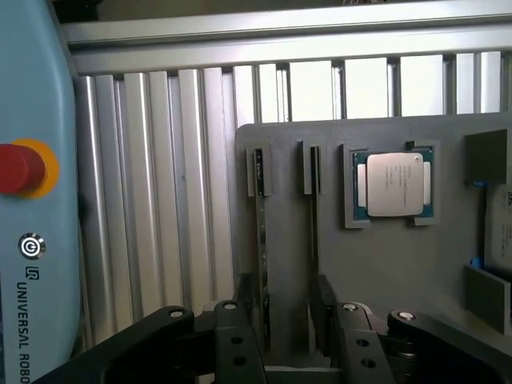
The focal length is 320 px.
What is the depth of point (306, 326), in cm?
23.2
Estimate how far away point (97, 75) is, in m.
0.23
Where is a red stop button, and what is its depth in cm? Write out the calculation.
Pixel: (22, 166)
Edge pixels: (22, 145), (22, 193)
Size in the image = 193 − 145 = 48 px
Physical size ≈ 2.7 cm
Distance from the camera = focal length × physical size / size in the image = 320 × 2.7 / 48 = 18.0 cm
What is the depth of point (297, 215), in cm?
22.7
